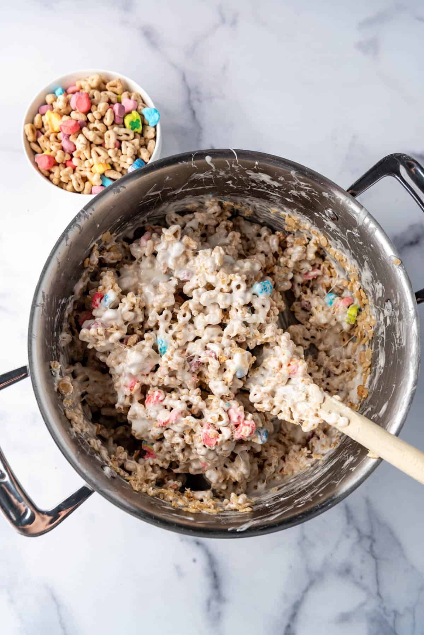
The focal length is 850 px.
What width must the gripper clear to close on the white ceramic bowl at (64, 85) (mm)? 110
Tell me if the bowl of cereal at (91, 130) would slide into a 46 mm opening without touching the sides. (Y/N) N
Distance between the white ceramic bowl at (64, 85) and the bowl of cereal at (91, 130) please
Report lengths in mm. 48
